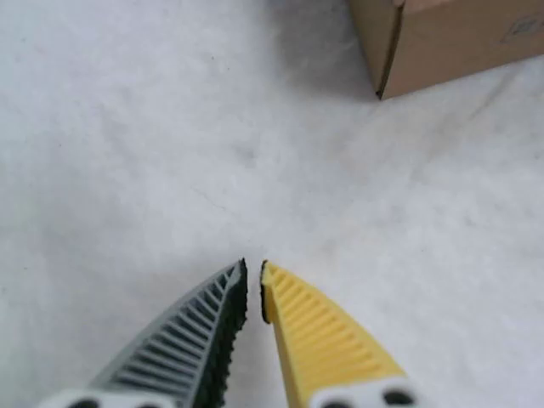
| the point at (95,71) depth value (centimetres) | 16.3 |
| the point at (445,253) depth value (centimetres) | 13.9 |
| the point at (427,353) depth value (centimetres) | 13.7 |
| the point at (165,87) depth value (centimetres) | 16.0 |
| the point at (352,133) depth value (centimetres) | 14.9 |
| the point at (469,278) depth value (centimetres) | 13.8 |
